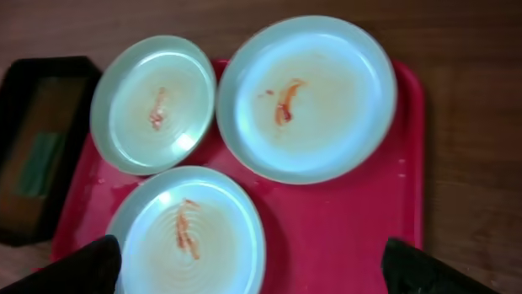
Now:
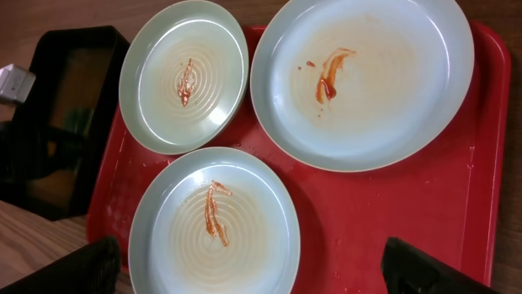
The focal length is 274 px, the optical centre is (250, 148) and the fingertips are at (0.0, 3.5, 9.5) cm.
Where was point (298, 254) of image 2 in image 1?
[264, 260]
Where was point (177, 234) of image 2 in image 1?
[149, 250]
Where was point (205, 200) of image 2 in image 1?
[176, 217]
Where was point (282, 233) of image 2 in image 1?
[249, 243]
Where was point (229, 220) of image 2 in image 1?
[199, 234]
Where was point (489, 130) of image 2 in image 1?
[412, 146]
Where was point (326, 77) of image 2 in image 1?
[283, 104]
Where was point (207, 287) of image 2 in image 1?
out of view
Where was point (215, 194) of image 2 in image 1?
[185, 210]
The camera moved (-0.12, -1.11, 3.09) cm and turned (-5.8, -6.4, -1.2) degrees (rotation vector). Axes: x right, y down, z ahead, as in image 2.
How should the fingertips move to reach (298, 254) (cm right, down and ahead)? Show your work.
Same point in image 1: (264, 260)
Lens distortion: small
Without the rotation = (264, 260) rotated by (5.8, 6.4, 1.2) degrees = (292, 230)
Shift in y = 230 − 254 = -24 px
Pixels from centre = 230 − 148 = 82 px
Depth = (focal length × move down − pixels from centre × move ahead) / shift = (274 × (-1.11) − 82 × 3.09) / (-24) = (-304.14 − 253.38) / (-24) = -557.52 / (-24) = 23.2 cm
Right of the camera = (x − centre x) × depth / focal length = (298 − 250) × 23.2 / 274 = 4.1 cm
Down from the camera = (y − centre y) × depth / focal length = (254 − 148) × 23.2 / 274 = 9.0 cm
Offset = (right, down, depth) − fingertips = (4.1, 9.0, 23.2) − (0.0, 3.5, 9.5) = (4.1, 5.5, 13.7) cm
Would closing now pinch that exact spot? no
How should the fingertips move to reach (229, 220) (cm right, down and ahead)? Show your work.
Same point in image 1: (199, 234)
Lens distortion: small
Without the rotation = (199, 234) rotated by (5.8, 6.4, 1.2) degrees = (230, 203)
Shift in y = 203 − 220 = -17 px
Pixels from centre = 203 − 148 = 55 px
Depth = (focal length × move down − pixels from centre × move ahead) / shift = (274 × (-1.11) − 55 × 3.09) / (-17) = (-304.14 − 169.95) / (-17) = -474.09 / (-17) = 27.9 cm
Right of the camera = (x − centre x) × depth / focal length = (229 − 250) × 27.9 / 274 = -2.1 cm
Down from the camera = (y − centre y) × depth / focal length = (220 − 148) × 27.9 / 274 = 7.3 cm
Offset = (right, down, depth) − fingertips = (-2.1, 7.3, 27.9) − (0.0, 3.5, 9.5) = (-2.1, 3.8, 18.4) cm
Would closing now pinch that exact spot? no
